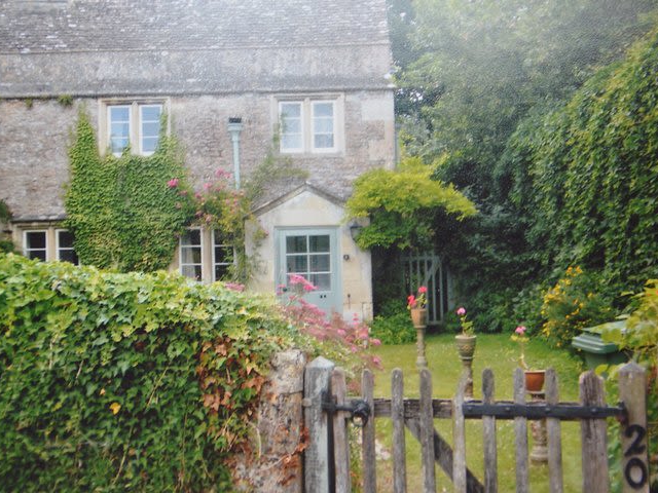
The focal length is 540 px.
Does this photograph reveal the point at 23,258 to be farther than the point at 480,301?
No

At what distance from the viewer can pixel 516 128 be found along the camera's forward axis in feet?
45.2

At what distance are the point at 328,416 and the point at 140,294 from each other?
4.47 ft

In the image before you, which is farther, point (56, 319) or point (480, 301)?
point (480, 301)

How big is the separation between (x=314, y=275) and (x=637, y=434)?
33.5 feet

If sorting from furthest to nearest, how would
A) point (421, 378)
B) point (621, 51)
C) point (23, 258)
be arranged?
point (621, 51) > point (23, 258) > point (421, 378)

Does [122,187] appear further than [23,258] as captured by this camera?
Yes

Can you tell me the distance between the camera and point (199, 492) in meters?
3.27

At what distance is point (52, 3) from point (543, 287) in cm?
1457

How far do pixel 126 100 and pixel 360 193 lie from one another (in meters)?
6.53

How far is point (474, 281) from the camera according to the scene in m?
13.5

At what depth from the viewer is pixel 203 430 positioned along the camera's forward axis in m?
3.20

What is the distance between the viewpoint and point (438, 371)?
8452 mm

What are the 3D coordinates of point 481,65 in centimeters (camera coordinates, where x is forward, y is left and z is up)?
(1474, -415, 494)

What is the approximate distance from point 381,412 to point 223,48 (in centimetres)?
1273

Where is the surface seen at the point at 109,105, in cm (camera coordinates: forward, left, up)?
(1378, 559, 360)

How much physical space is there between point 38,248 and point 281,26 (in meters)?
8.46

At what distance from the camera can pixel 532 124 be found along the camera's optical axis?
12.2 metres

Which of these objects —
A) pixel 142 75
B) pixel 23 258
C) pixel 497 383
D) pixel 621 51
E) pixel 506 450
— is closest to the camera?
pixel 23 258

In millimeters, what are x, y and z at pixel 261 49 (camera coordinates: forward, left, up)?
(13829, 1722, 5031)

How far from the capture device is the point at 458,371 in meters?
8.38

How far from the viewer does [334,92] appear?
13587 mm

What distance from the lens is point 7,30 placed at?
1420cm
